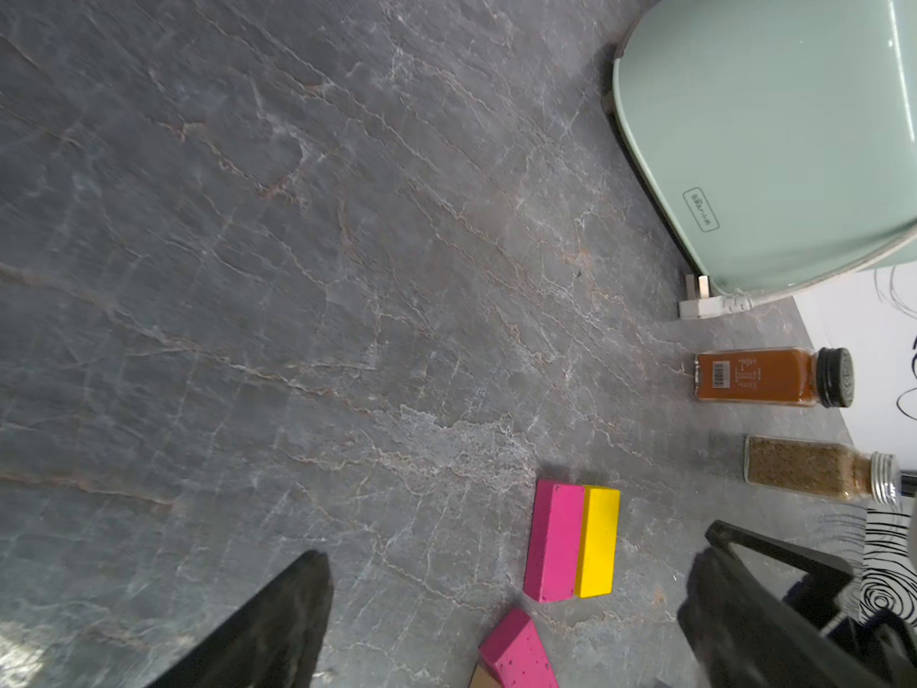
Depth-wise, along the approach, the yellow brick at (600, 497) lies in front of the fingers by 11.8 centimetres.
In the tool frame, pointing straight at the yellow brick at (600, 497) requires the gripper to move down.
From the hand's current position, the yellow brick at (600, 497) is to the right.
